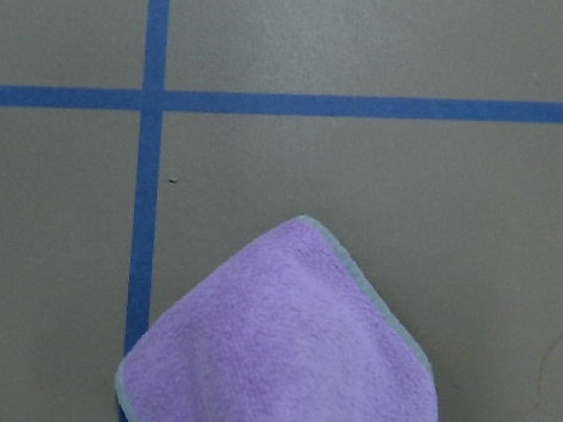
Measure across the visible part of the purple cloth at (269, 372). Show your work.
True size ≈ 12.9 cm
Endpoints: (119, 372), (430, 372)
Size in pixels = 430 - 119 = 311 px
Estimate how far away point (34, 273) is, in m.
0.247
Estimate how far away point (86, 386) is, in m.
0.239
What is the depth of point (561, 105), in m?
0.259
